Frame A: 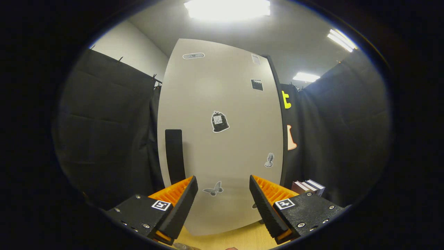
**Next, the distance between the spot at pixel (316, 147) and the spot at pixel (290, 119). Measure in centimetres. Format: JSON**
{"result_cm": 47.3}

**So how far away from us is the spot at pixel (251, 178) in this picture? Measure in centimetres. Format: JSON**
{"result_cm": 13.6}

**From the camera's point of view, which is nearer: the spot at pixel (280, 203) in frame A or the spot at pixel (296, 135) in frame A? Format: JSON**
{"result": "spot at pixel (280, 203) in frame A"}

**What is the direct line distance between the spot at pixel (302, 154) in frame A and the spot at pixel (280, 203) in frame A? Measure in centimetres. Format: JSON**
{"result_cm": 118.9}

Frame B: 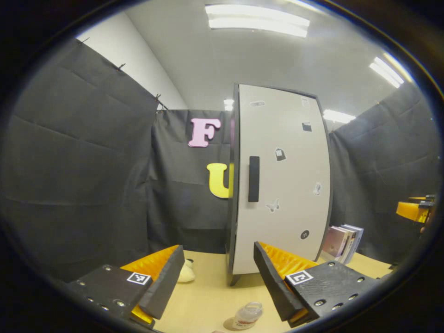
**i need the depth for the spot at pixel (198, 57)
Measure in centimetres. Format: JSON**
{"result_cm": 207.3}

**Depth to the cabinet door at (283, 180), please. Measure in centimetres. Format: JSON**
{"result_cm": 54.2}

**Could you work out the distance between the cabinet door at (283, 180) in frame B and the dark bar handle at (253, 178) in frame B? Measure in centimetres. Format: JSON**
{"result_cm": 12.8}

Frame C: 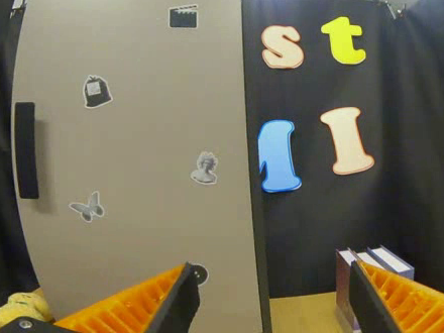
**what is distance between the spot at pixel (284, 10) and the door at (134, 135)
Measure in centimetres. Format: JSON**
{"result_cm": 113.7}

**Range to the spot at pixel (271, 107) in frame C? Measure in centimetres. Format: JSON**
{"result_cm": 123.1}

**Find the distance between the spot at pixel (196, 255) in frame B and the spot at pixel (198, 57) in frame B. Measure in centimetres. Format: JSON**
{"result_cm": 331.7}

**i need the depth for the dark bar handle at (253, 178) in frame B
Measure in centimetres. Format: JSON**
{"result_cm": 51.9}

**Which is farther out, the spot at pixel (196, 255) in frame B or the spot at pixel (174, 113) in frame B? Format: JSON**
{"result": "spot at pixel (174, 113) in frame B"}

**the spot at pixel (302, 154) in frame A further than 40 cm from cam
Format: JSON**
{"result": true}

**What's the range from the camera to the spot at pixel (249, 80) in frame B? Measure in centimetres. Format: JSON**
{"result_cm": 264.8}

